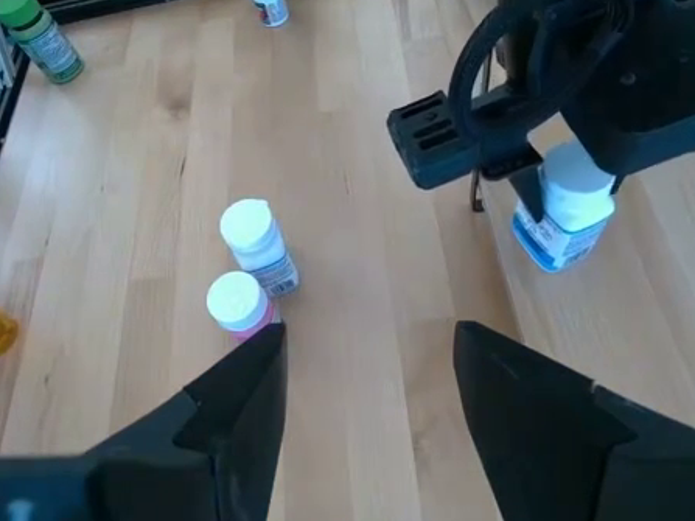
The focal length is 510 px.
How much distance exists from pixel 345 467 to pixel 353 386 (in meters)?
0.056

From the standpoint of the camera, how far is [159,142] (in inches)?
20.93

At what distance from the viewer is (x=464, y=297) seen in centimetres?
39.0

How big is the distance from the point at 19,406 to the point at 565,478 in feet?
1.513

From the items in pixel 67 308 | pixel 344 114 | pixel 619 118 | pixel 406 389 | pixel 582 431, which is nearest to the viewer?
pixel 582 431

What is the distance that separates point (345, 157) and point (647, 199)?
9.86 inches

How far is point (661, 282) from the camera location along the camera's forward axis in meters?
0.331

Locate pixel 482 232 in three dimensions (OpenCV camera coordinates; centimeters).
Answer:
(11.0, -2.3, 41.6)

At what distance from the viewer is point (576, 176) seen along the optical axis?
0.281m

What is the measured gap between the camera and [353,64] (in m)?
0.542

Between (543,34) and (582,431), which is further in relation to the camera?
(543,34)

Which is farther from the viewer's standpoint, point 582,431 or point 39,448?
point 39,448

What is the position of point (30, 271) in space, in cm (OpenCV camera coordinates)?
(-30.6, 1.0, 47.4)

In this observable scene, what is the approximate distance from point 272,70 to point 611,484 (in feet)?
1.847

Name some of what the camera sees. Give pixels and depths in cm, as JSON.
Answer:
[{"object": "white-capped pink bottle", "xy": [237, 304], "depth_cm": 33.6}, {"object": "white-capped white bottle", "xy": [257, 246], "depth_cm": 35.5}, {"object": "green bottle", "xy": [39, 34], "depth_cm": 55.5}, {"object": "light wooden tabletop", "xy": [349, 187], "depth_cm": 46.2}]

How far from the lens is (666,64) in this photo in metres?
0.190

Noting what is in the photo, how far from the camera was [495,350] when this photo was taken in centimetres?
8.9

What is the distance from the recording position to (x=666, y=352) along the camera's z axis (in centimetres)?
30.9
